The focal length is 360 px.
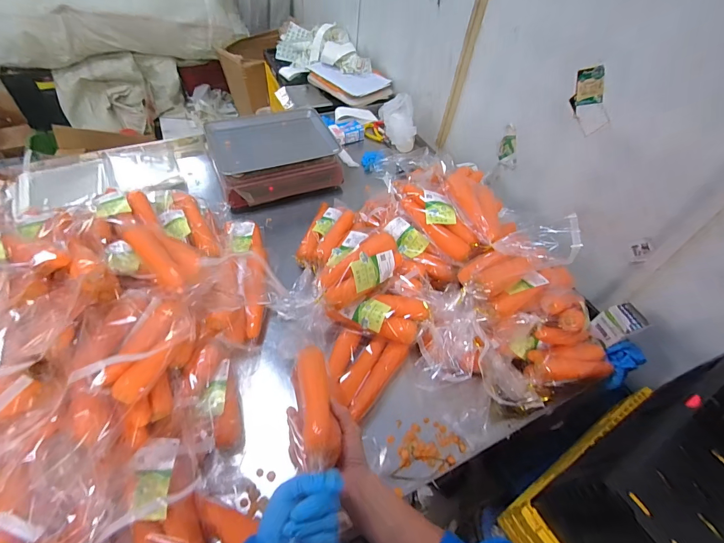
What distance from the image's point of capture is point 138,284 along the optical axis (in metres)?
0.602

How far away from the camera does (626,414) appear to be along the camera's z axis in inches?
27.16

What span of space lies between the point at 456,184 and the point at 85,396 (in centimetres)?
71.6

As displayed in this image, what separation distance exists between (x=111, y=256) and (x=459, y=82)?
1036 mm

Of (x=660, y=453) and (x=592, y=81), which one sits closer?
(x=660, y=453)

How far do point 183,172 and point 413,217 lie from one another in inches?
27.86

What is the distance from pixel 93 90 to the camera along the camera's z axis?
1.831 metres

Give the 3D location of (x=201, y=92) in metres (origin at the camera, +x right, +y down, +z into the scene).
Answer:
(-0.962, -1.077, 2.164)

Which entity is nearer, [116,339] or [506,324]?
[116,339]

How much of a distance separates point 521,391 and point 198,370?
55.5 centimetres

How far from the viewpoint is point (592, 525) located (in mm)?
504

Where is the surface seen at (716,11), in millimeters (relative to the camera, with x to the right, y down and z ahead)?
(554, -406, 563)

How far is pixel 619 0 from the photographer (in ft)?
2.247

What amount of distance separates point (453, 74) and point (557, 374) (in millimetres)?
931

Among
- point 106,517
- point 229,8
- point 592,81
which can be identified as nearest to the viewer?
point 106,517

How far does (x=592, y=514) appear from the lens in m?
0.495

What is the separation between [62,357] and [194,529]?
0.295 meters

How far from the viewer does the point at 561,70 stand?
0.816 m

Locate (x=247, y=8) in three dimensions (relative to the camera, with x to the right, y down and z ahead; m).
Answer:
(-0.650, -1.490, 2.046)

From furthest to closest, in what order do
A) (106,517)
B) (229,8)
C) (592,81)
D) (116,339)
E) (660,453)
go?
(229,8) > (592,81) > (660,453) > (116,339) > (106,517)

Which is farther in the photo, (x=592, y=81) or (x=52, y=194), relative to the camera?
(x=52, y=194)

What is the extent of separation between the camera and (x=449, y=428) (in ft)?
2.096

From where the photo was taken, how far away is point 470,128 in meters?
1.111
